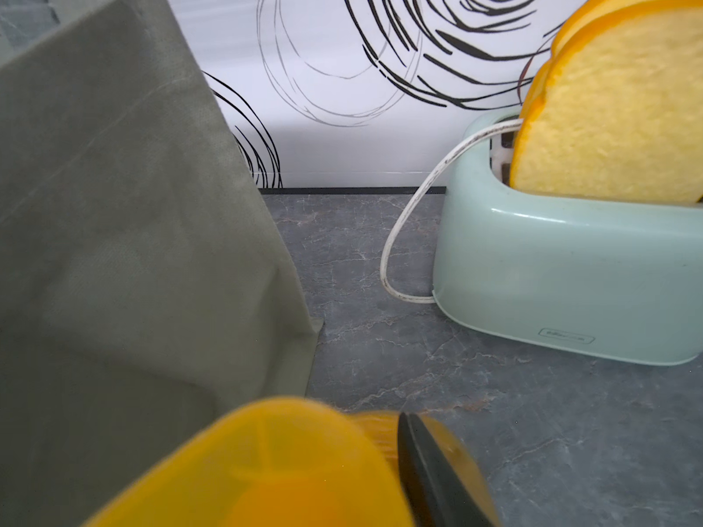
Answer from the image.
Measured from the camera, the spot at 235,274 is 7.2 in away.
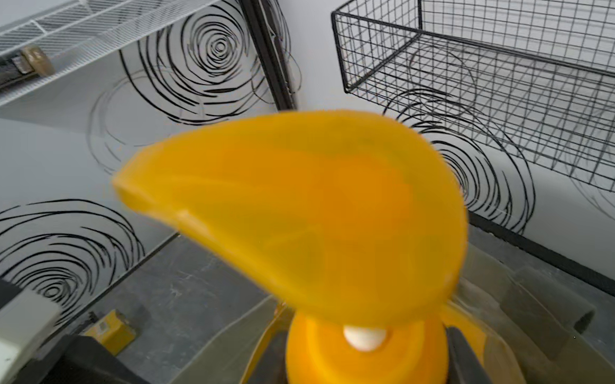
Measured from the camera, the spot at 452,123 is 21.6 in away.
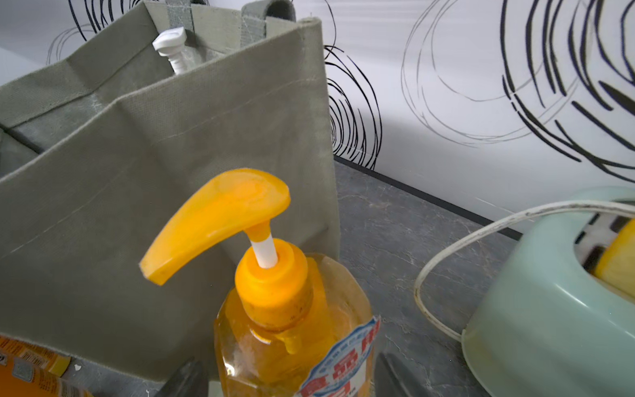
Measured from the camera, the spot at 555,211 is 8.2 in away.
